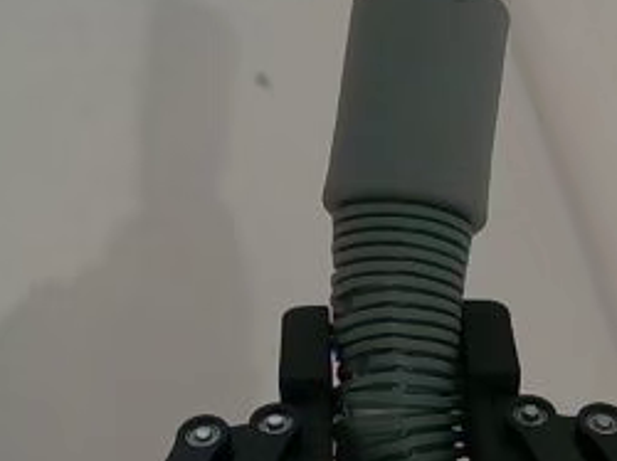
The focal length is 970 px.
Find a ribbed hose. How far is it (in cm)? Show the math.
Pixel: (398, 252)
Endpoints: (342, 370), (461, 368)
Span in the image = sqrt((461 - 342)^2 + (370 - 368)^2) = 119 px
Actual span ≈ 1.9 cm
Distance = focal length * actual span / span in the image = 970 * 1.9 / 119 = 15.5 cm
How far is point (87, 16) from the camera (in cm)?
21.3
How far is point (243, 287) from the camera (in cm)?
22.2
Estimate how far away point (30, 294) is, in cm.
19.2
